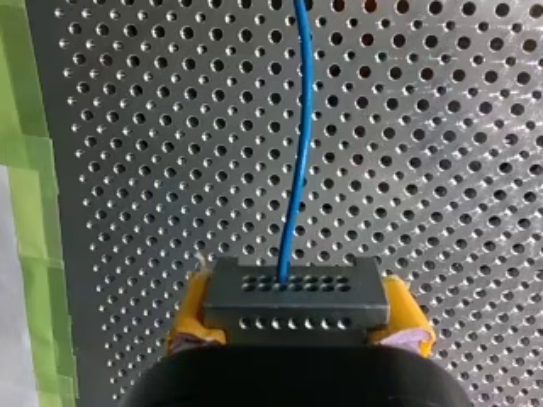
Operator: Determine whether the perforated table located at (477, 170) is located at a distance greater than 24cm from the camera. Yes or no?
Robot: Yes.
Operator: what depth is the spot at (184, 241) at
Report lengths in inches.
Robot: 16.3in.
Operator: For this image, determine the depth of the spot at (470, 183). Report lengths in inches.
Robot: 14.0in.
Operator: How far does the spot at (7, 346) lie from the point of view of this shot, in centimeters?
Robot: 49.5cm.
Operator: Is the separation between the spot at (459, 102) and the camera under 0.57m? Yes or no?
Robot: Yes.
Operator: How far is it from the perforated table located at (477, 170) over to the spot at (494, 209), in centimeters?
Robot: 3.2cm.
